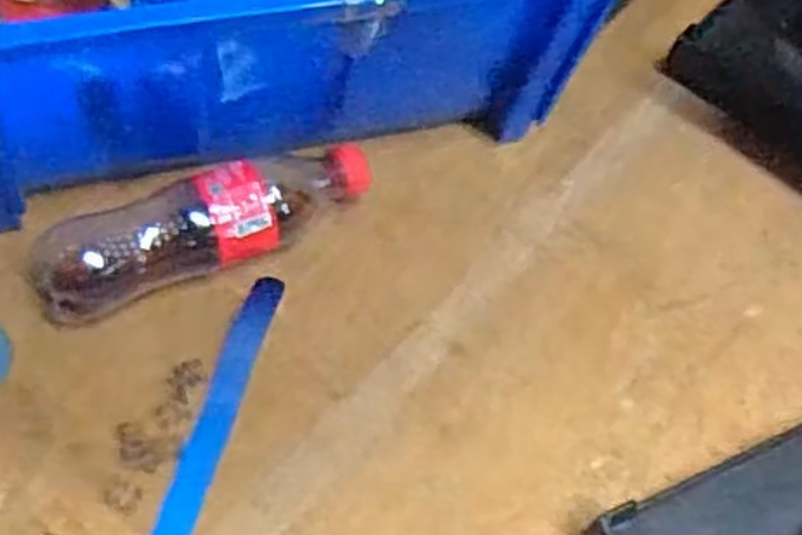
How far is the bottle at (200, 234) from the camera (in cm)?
56.3
